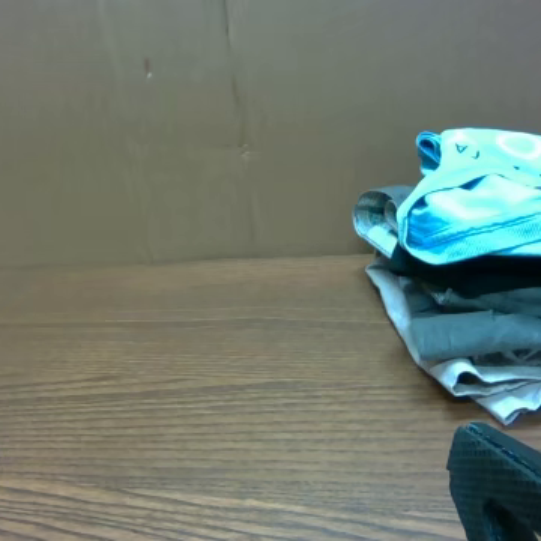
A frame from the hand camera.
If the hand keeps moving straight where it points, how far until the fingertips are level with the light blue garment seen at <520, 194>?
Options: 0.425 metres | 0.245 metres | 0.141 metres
0.245 metres
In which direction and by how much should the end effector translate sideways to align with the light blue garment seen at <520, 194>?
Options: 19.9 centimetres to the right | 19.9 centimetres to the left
19.9 centimetres to the right
